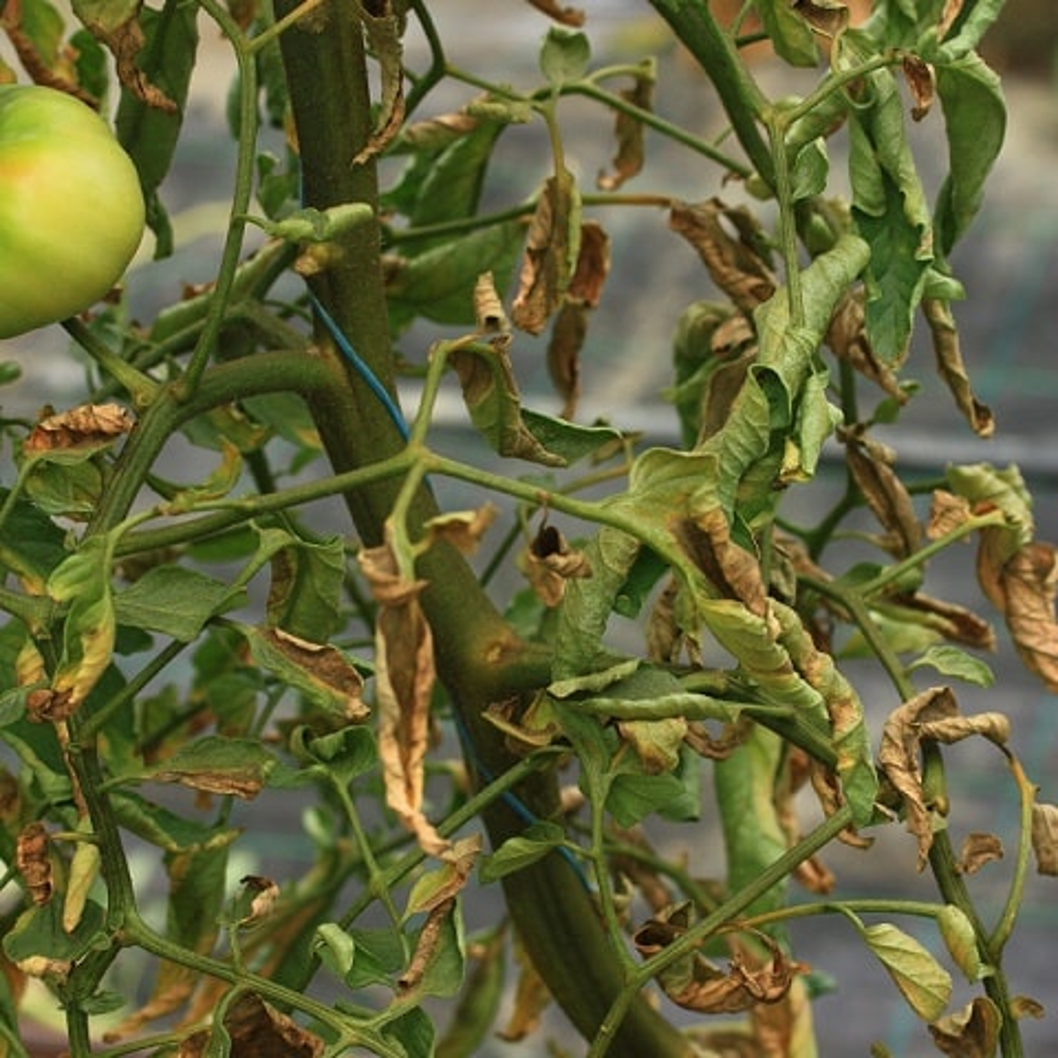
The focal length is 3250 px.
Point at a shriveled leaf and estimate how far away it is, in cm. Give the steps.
Position in the image: (402, 688)
Edge pixels: (389, 527), (424, 849)
Size in the image = √((424 − 389)² + (849 − 527)²) = 324 px
Actual size ≈ 8.2 cm
Distance = focal length × actual size ÷ size in the image = 3250 × 8.2 ÷ 324 = 82.3 cm
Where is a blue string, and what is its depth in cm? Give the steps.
Position in the image: (406, 433)
Edge pixels: (309, 292), (587, 887)
Size in the image = √((587 − 309)² + (887 − 292)²) = 657 px
Actual size ≈ 20.3 cm
Distance = focal length × actual size ÷ size in the image = 3250 × 20.3 ÷ 657 = 100.4 cm
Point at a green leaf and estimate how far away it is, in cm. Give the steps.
Position in the image: (889, 217)
Edge pixels: (878, 71), (900, 362)
Size in the image = √((900 − 878)² + (362 − 71)²) = 292 px
Actual size ≈ 8.6 cm
Distance = focal length × actual size ÷ size in the image = 3250 × 8.6 ÷ 292 = 95.7 cm
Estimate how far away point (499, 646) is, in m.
1.031
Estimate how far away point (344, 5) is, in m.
0.955
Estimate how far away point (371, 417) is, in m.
1.012
